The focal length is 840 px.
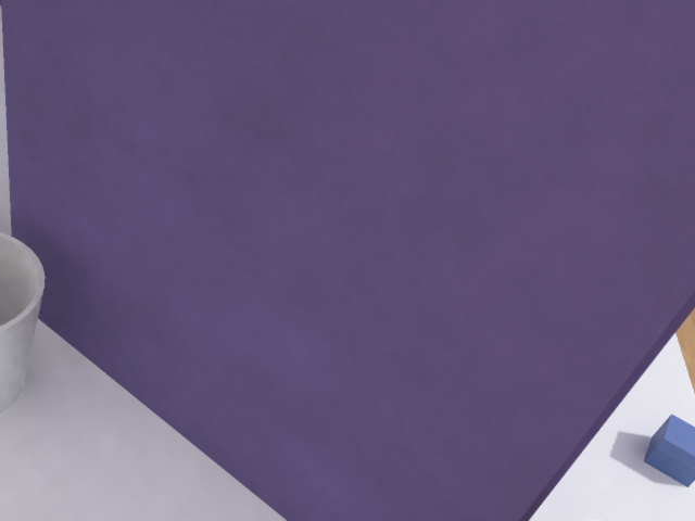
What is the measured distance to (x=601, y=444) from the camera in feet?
1.822

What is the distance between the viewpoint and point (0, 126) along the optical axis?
0.637 meters

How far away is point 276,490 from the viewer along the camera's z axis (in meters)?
0.452

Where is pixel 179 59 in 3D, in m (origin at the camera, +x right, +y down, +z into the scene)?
(-0.068, -0.081, 0.336)

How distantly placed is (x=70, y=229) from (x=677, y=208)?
0.316 m

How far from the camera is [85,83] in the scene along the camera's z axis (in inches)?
14.91

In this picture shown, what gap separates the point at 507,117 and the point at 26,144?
10.77 inches

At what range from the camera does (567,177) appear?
0.263 m

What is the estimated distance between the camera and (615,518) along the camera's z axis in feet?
1.692

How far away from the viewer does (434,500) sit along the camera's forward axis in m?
0.378

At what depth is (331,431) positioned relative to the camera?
1.304 ft

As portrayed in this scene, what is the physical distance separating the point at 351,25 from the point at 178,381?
0.246m

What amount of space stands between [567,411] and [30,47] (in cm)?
28.8

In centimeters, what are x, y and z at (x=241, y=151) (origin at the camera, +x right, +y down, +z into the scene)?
(-4.3, -4.5, 34.1)

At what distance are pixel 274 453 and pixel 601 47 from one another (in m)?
0.278

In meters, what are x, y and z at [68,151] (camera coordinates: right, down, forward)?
(-0.138, -0.054, 0.412)

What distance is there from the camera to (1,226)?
22.22 inches
